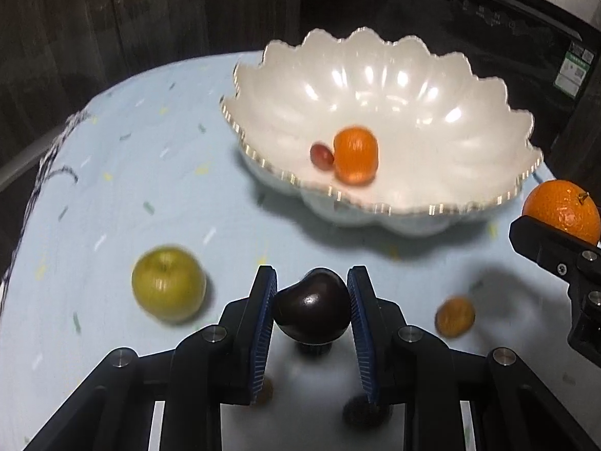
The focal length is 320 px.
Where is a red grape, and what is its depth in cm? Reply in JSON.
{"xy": [322, 155], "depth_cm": 26.2}
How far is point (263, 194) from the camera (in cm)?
25.9
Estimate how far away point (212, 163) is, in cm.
28.1
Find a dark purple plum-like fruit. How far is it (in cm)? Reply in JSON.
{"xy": [313, 306], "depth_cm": 10.4}
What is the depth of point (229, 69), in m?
0.406
